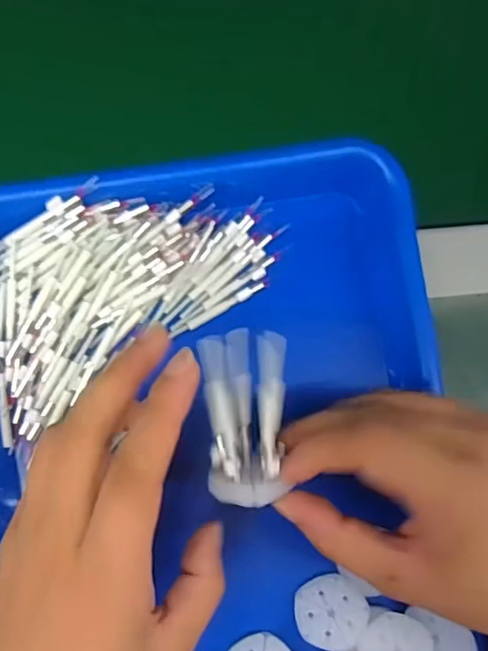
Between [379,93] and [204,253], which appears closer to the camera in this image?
[204,253]

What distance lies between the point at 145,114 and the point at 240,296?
0.577 m

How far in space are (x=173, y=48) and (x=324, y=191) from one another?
55.8 cm

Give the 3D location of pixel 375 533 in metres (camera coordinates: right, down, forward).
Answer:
(0.056, 0.091, 0.230)

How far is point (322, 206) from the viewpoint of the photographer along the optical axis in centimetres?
31.8

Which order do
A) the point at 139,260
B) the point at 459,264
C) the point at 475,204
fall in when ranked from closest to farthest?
the point at 139,260
the point at 459,264
the point at 475,204

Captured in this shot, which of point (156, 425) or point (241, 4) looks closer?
point (156, 425)

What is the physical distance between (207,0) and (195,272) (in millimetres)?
595

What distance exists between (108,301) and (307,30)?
62.6 centimetres

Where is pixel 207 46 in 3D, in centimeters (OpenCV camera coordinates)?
(-5.3, -35.3, 78.7)

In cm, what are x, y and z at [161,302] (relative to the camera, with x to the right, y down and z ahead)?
(-4.5, -1.0, 29.9)

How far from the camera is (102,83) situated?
776 mm

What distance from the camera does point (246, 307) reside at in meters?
0.314

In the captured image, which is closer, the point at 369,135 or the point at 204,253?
the point at 204,253

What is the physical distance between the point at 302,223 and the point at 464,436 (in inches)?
5.82

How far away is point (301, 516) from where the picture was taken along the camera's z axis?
0.238 meters

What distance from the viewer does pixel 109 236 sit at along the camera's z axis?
292mm

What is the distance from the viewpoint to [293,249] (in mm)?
317

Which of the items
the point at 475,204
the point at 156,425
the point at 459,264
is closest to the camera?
the point at 156,425

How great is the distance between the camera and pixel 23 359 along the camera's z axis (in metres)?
0.282

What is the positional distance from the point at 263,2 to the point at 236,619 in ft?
2.439

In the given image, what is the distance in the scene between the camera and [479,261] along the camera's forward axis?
14.42 inches

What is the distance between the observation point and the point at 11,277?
11.22 inches
